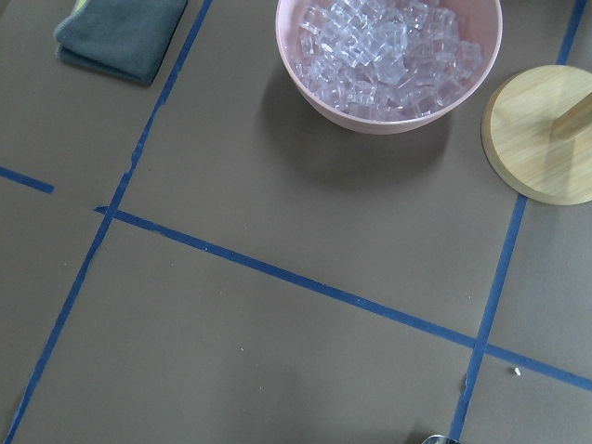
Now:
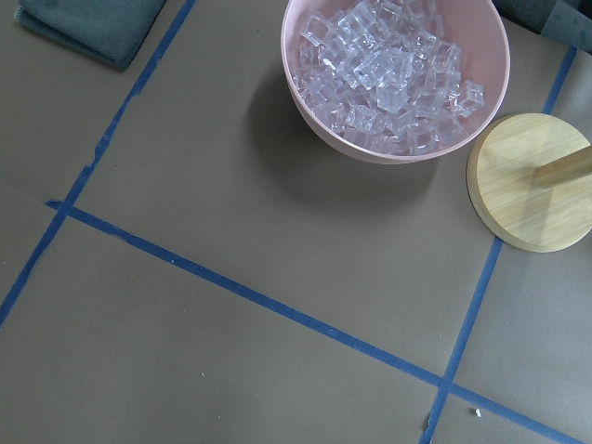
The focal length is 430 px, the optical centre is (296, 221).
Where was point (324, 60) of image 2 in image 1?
[322, 45]
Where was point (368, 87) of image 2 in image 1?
[365, 63]
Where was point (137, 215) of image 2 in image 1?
[171, 211]
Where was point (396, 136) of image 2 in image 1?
[401, 106]
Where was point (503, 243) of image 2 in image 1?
[527, 200]
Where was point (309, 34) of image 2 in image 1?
[307, 24]
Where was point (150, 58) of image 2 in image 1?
[170, 71]
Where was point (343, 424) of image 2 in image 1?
[379, 388]
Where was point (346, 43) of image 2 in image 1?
[341, 26]
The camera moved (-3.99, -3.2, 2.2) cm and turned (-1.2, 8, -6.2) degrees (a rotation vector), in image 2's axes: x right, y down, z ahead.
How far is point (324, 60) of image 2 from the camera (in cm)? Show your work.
Match in image 1: (322, 45)
Lens distortion: small
With the camera's turn undone = (322, 45) rotated by (1.2, -8, 6.2) degrees = (281, 35)
Disparity in x = 281 - 324 = -43 px
Pixels from centre = 281 - 296 = -15 px
Depth = (focal length × move right - pixels from centre × move ahead) / disparity = (430 × (-3.99) - (-15) × 2.2) / (-43) = (-1715.7 - (-33)) / (-43) = -1682.7 / (-43) = 39.1 cm
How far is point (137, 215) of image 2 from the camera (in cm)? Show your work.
Match in image 1: (171, 211)
Lens distortion: small
With the camera's turn undone = (171, 211) rotated by (1.2, -8, 6.2) degrees = (105, 184)
Disparity in x = 105 - 137 = -32 px
Pixels from centre = 105 - 296 = -191 px
Depth = (focal length × move right - pixels from centre × move ahead) / disparity = (430 × (-3.99) - (-191) × 2.2) / (-32) = (-1715.7 - (-420.2)) / (-32) = -1295.5 / (-32) = 40.5 cm
